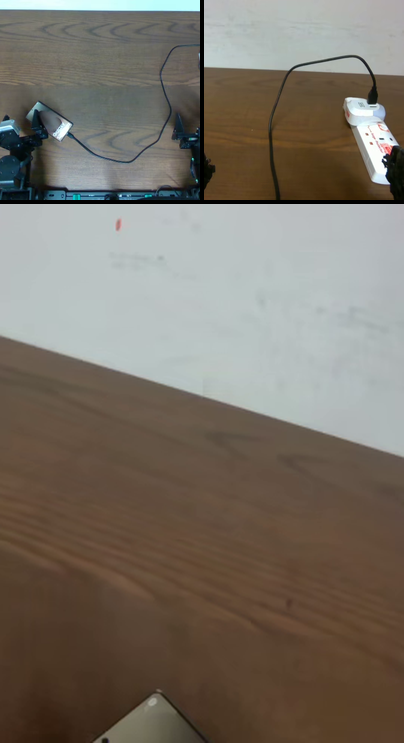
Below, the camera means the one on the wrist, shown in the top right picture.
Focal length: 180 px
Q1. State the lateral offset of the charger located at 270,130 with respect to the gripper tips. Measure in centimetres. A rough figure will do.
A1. 5 centimetres to the left

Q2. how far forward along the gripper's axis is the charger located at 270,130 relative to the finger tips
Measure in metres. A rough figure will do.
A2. Approx. 0.23 metres

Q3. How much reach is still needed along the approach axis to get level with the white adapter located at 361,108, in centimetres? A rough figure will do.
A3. Approx. 22 centimetres

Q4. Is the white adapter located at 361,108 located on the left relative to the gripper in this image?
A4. No

